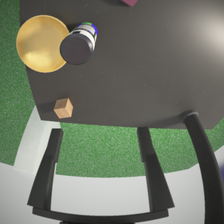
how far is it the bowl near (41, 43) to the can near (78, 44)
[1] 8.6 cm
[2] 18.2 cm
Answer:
2
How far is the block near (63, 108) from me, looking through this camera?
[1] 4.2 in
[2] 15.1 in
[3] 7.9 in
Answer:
2
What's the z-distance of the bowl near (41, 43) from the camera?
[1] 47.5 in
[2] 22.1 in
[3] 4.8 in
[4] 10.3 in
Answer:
4
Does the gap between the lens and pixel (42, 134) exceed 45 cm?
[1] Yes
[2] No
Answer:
1
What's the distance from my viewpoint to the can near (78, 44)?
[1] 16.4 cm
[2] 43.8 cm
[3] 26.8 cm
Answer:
1
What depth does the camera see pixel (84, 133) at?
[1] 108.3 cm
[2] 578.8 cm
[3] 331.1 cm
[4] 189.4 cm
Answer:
4
